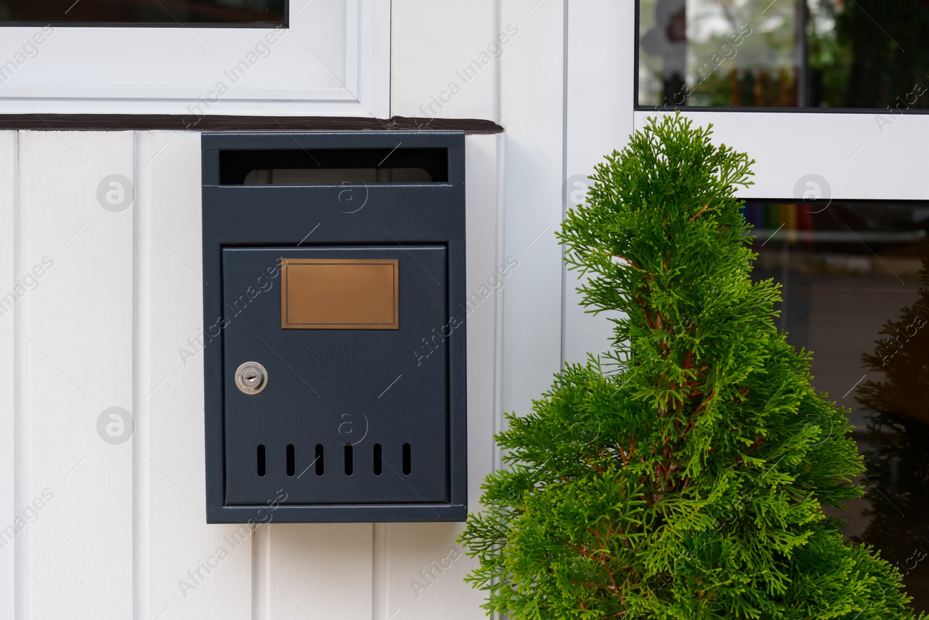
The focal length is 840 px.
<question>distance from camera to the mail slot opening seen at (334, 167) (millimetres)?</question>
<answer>754 mm.</answer>
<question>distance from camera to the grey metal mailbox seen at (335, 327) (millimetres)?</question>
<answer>666 mm.</answer>
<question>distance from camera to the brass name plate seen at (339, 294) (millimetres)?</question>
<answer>663 mm.</answer>
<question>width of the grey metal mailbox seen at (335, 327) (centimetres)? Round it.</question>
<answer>Somewhere near 21 cm.</answer>
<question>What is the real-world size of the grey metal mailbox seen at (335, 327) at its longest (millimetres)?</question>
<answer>My estimate is 305 mm.</answer>
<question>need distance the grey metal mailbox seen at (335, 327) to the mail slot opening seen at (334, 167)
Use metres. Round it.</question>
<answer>0.17 m or so.</answer>
